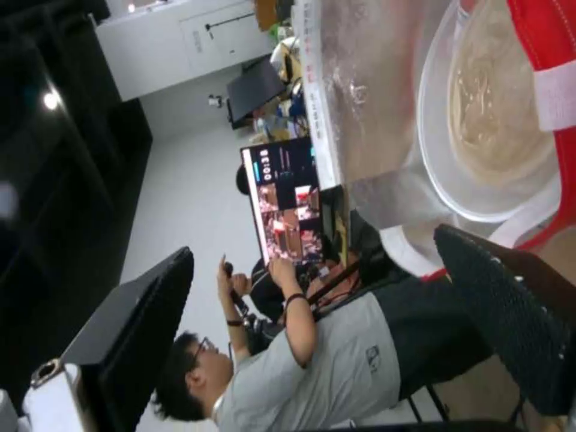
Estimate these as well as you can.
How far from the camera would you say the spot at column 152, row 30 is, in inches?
Maybe 158.5 in.
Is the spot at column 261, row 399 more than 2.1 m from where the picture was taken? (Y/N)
N.
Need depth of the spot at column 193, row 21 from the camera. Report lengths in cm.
408.5 cm, roughly.
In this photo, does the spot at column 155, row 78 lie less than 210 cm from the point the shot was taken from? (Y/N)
N.
